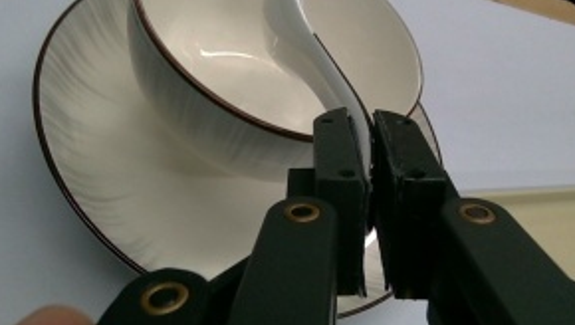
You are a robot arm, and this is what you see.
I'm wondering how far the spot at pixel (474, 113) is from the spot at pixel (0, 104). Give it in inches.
11.3 in
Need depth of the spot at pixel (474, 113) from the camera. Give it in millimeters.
310 mm
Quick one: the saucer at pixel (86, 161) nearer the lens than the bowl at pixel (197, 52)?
yes
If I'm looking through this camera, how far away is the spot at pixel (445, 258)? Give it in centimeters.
6.8 cm
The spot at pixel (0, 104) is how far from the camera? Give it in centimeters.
17.3 cm
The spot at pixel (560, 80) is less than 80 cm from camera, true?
yes
